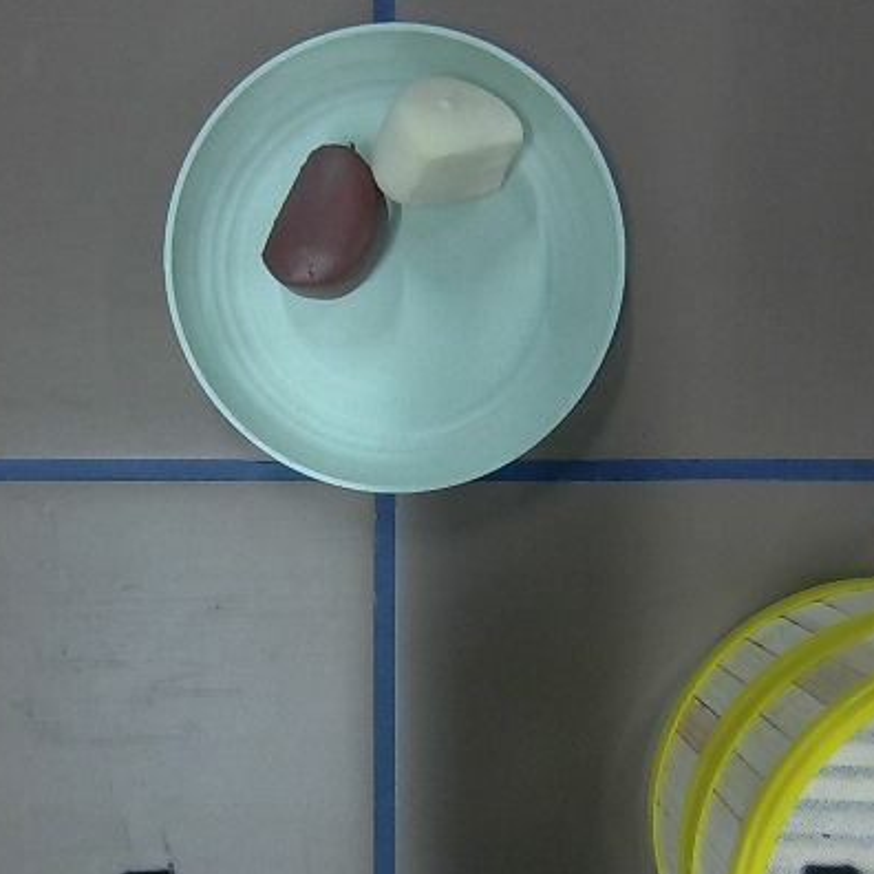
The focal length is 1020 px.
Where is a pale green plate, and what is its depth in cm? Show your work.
Location: (418, 382)
Edge pixels: (166, 257), (623, 257)
Size in pixels = 623 - 166 = 457 px
Physical size ≈ 19.9 cm
Depth = focal length * physical size / size in pixels = 1020 * 19.9 / 457 = 44.4 cm
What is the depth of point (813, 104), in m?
0.461
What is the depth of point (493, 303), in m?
0.467
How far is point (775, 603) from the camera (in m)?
0.482
